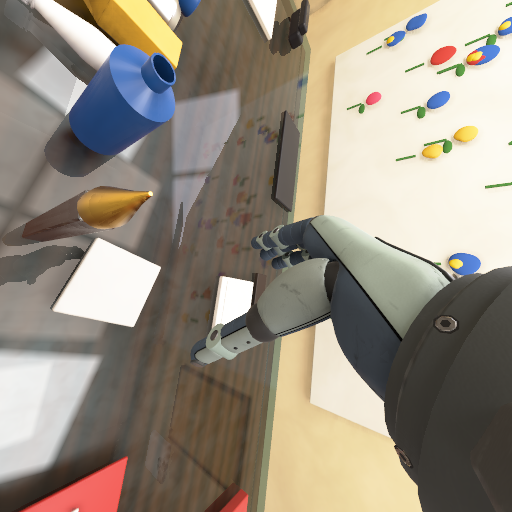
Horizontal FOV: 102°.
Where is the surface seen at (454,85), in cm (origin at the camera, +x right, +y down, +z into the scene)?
(126.1, -108.3, 131.4)

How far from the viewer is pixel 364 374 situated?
0.06 m

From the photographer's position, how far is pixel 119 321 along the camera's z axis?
326mm

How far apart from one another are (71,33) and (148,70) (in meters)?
0.18

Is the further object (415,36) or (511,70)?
(415,36)

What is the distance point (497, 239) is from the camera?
3.485 feet

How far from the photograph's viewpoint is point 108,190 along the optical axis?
10.8 cm

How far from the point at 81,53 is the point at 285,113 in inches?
26.10

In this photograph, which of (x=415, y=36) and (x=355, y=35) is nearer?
(x=415, y=36)

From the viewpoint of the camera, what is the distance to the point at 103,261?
30.9cm

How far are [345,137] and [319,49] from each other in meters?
1.21

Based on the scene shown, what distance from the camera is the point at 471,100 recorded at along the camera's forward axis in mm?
1248

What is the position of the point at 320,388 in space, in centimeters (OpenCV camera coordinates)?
(43.1, 88.6, 138.3)

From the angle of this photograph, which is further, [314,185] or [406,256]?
[314,185]

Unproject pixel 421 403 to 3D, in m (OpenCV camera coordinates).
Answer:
(0.032, 0.028, 0.039)

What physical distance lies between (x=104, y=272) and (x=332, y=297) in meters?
0.35

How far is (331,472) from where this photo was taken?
4.239ft

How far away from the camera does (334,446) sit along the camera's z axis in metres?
1.31

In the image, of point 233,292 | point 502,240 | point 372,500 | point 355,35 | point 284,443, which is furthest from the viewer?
point 355,35

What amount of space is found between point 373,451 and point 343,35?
10.863 feet

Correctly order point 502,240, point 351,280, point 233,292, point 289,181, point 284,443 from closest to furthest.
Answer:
point 351,280, point 233,292, point 289,181, point 502,240, point 284,443

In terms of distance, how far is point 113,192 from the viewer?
10.5cm

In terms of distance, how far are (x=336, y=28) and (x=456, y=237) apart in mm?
2317
